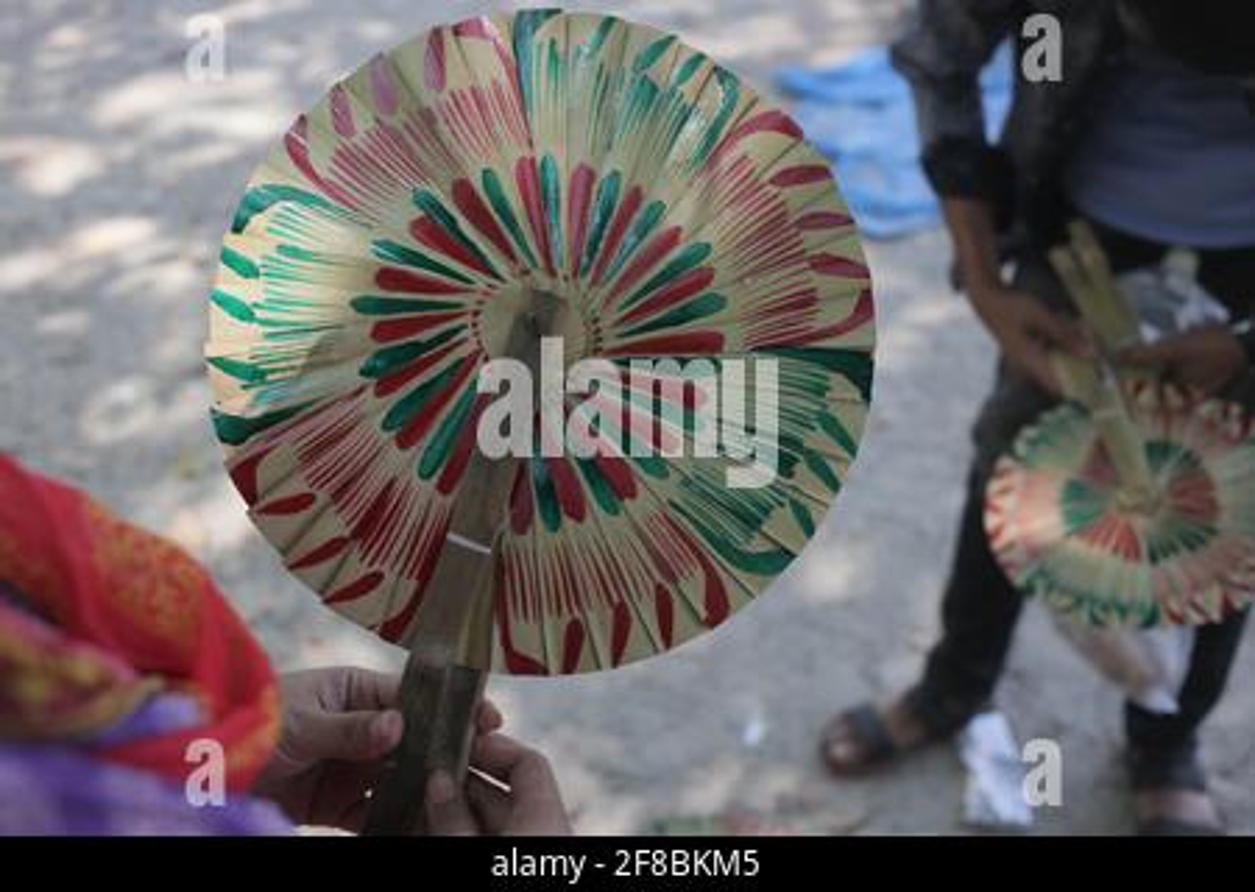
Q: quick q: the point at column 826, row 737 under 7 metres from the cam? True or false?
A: true
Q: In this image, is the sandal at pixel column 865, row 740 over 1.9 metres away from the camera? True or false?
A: true
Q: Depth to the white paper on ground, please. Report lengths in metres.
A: 3.16 metres
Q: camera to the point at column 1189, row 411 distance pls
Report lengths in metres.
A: 2.59 metres
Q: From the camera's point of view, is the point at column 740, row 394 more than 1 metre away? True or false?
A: true
